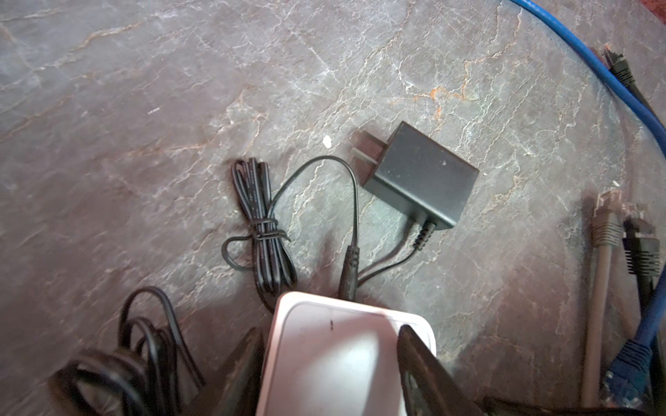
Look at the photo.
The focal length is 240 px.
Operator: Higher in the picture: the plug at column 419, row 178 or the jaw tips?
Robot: The plug at column 419, row 178
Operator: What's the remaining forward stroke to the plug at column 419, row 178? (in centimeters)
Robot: 5.2 cm
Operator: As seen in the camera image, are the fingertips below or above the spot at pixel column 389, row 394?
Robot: Above
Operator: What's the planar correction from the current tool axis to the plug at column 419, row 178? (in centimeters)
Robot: Right 4.7 cm / up 4.6 cm
